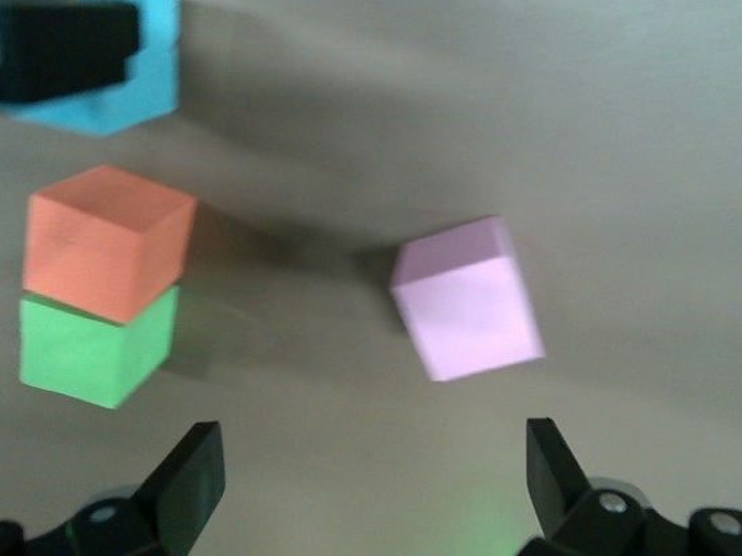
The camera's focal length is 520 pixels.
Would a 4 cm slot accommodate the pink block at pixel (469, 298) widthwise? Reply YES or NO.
NO
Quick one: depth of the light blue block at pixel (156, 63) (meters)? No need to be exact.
About 0.27 m
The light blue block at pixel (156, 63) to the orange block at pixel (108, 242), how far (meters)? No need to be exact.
About 0.10 m
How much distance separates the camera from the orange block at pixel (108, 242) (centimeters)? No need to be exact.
About 26 cm
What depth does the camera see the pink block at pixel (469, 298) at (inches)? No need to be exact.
About 10 in
